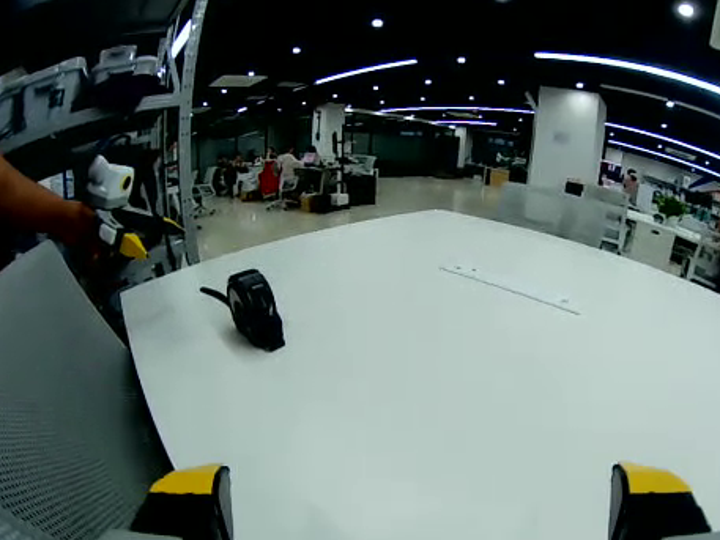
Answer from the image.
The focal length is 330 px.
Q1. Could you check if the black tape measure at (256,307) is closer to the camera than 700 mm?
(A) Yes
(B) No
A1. A

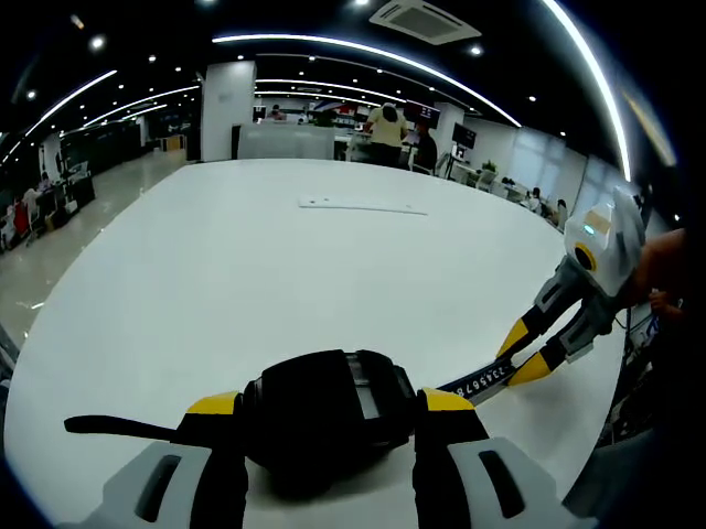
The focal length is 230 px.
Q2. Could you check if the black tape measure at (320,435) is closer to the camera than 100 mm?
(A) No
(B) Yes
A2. B

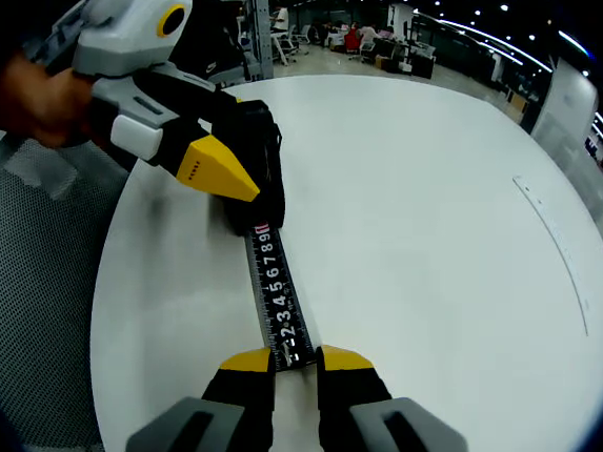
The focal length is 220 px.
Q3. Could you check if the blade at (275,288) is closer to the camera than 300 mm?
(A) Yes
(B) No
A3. A

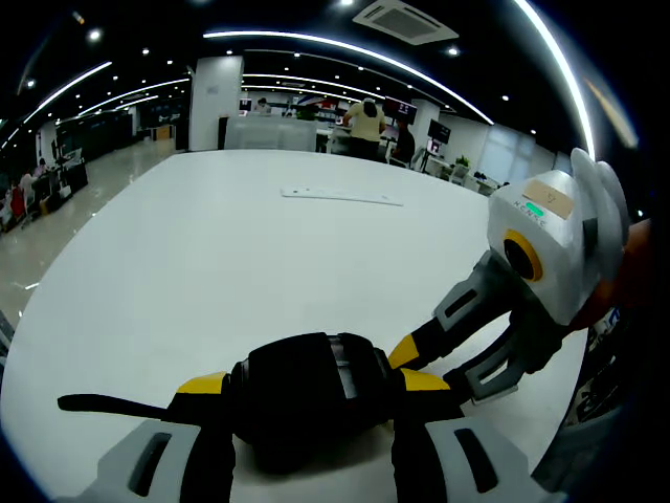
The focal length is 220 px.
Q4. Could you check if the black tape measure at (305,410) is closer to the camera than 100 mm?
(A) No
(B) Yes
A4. B

